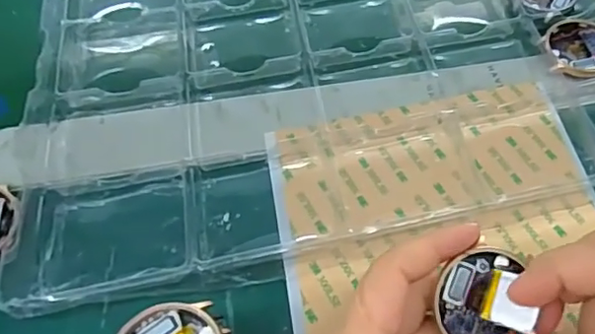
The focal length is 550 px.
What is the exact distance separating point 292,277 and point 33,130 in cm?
17.3

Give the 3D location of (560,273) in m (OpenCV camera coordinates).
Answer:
(0.089, 0.036, 0.180)

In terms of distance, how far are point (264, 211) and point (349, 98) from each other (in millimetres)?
85

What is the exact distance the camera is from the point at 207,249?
285mm

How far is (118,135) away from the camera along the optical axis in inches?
13.26

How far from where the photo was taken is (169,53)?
0.360m

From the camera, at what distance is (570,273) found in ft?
0.581

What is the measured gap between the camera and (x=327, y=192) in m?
0.302

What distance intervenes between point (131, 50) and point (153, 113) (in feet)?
0.163

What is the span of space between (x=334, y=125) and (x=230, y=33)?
4.11 inches

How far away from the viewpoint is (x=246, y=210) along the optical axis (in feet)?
0.992

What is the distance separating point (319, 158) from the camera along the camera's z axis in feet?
1.021

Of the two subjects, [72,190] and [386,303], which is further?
[72,190]

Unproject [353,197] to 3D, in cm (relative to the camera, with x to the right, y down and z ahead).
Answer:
(3.1, 1.6, 29.9)

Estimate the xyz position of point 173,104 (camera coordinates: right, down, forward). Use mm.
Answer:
(-72, -38, 344)

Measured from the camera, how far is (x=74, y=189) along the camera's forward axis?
0.313m

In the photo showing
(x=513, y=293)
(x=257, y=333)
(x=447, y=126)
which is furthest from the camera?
(x=447, y=126)

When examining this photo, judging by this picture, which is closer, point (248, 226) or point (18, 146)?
point (248, 226)

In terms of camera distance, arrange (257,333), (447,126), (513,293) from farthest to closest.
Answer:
(447,126) → (257,333) → (513,293)

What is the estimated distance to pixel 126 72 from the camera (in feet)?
1.140

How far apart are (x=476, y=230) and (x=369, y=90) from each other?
0.134 meters

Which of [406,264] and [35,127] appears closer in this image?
[406,264]

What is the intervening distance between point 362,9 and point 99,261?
0.219 meters
